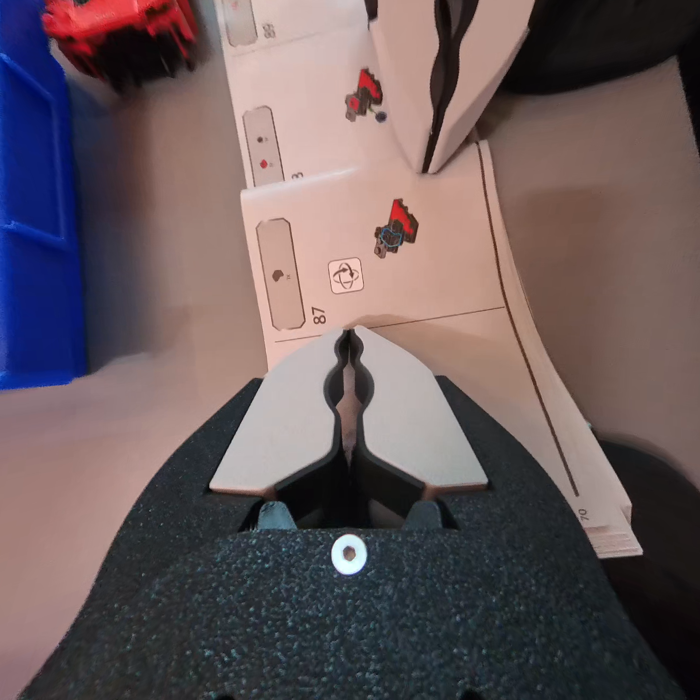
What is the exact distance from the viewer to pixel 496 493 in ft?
0.205

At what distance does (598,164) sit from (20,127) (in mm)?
268

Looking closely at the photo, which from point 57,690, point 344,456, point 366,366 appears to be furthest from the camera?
point 344,456

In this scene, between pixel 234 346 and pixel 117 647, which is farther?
pixel 234 346

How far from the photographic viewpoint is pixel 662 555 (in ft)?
0.380

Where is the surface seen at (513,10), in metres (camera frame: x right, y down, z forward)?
(0.060, -0.124, 0.107)

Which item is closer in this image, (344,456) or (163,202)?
(344,456)

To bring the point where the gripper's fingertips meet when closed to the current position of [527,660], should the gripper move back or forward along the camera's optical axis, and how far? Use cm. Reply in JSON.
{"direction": "back", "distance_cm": 10.5}

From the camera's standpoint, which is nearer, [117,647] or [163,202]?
[117,647]

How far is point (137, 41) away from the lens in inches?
6.04

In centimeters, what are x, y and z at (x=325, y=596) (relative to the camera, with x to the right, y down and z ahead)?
(-0.4, 3.8, 4.5)

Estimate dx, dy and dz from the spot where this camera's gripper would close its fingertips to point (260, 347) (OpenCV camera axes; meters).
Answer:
(-0.046, 0.007, 0.008)

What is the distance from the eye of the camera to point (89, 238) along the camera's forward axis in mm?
166

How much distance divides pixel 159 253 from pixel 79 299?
0.046 m

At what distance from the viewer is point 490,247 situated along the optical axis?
0.481 ft

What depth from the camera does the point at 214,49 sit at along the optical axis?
172 millimetres

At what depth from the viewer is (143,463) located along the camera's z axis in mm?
150

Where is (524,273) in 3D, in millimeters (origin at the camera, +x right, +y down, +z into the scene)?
(86, -38, 146)

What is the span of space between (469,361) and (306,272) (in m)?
0.093

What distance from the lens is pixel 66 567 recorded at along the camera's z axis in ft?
0.481

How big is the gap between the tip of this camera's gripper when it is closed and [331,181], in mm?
83

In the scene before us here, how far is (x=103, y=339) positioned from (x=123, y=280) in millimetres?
34

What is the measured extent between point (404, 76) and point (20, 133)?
16.3 cm

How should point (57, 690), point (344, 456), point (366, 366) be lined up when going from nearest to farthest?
point (57, 690)
point (366, 366)
point (344, 456)

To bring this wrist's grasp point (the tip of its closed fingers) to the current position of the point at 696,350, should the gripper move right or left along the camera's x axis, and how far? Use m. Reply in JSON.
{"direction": "right", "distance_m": 0.161}

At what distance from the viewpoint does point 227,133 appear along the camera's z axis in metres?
0.166

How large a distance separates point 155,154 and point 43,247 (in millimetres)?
82
